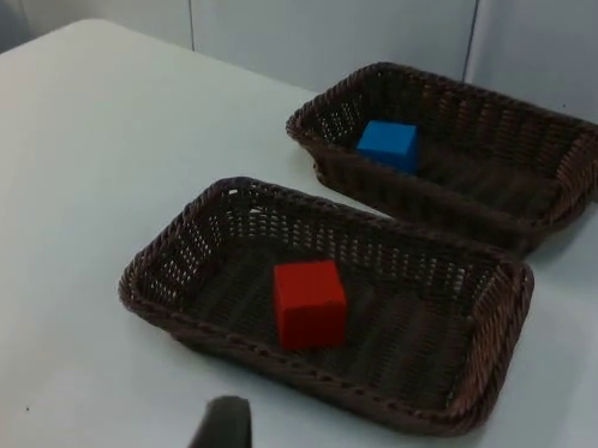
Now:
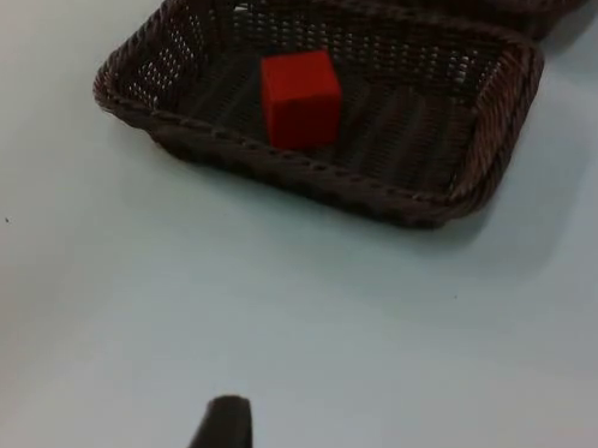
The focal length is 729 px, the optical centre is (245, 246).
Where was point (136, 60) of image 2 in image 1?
[159, 260]
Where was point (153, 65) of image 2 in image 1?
[174, 263]
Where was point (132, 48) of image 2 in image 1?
[156, 250]
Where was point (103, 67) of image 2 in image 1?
[129, 268]
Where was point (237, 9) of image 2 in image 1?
[252, 210]
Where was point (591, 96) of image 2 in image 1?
[581, 307]
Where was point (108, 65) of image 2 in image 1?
[134, 266]
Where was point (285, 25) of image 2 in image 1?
[295, 228]
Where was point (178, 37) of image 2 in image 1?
[198, 237]
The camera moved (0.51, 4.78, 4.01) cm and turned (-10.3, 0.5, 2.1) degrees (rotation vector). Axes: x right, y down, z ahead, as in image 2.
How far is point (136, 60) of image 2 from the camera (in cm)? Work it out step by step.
Match in image 1: (159, 260)
Lens distortion: small
With the camera's turn undone = (159, 260) rotated by (10.3, -0.5, -2.1) degrees = (150, 131)
Shift in y = 131 - 60 = 71 px
Pixels from centre = 131 - 246 = -115 px
Depth = (focal length * move down - pixels from centre * move ahead) / shift = (729 * 4.78 - (-115) * 4.01) / 71 = (3484.62 - (-461.15)) / 71 = 3945.77 / 71 = 55.6 cm
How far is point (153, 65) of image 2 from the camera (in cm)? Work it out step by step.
Match in image 1: (174, 263)
Lens distortion: small
With the camera's turn undone = (174, 263) rotated by (10.3, -0.5, -2.1) degrees = (165, 134)
Shift in y = 134 - 65 = 69 px
Pixels from centre = 134 - 246 = -112 px
Depth = (focal length * move down - pixels from centre * move ahead) / shift = (729 * 4.78 - (-112) * 4.01) / 69 = (3484.62 - (-449.12)) / 69 = 3933.74 / 69 = 57.0 cm
